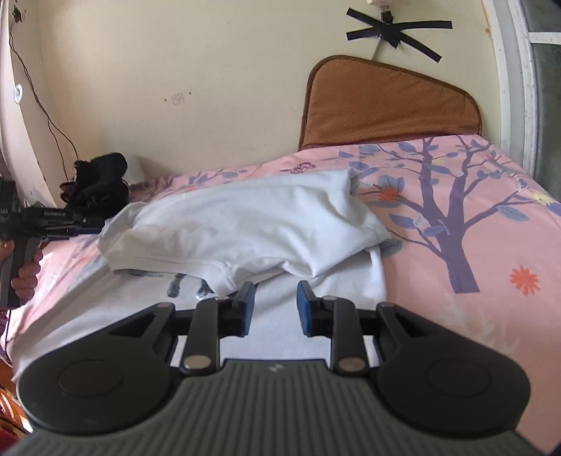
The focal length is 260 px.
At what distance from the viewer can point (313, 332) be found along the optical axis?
0.094 metres

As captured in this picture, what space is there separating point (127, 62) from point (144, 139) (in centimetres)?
24.7

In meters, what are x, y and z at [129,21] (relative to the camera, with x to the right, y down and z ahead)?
(-0.396, -0.565, 0.477)

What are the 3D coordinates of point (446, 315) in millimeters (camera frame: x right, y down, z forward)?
(126, 65, 152)

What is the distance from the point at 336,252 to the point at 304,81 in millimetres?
443

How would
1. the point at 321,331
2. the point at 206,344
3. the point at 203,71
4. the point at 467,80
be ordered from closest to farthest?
1. the point at 206,344
2. the point at 321,331
3. the point at 467,80
4. the point at 203,71

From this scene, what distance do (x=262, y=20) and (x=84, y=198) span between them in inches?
24.07

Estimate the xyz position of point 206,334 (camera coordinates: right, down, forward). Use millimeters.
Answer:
(-19, 31, 70)

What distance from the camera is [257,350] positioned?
0.180 metres

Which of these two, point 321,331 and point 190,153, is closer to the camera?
point 321,331

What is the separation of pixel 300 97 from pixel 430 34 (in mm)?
333

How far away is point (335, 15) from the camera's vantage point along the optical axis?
1.320ft

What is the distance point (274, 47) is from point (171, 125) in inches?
13.38

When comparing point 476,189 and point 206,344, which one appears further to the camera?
point 476,189

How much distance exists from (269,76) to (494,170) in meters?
0.477

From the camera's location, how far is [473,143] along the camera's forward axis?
380 millimetres

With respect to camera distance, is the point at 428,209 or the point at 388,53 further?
the point at 388,53

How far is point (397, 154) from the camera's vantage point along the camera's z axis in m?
0.428

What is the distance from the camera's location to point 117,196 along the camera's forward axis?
59.6 centimetres

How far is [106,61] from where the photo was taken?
55.5cm

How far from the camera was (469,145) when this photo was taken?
1.240ft

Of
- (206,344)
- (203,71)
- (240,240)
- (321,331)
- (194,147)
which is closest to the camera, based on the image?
(206,344)

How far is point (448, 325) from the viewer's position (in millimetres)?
145
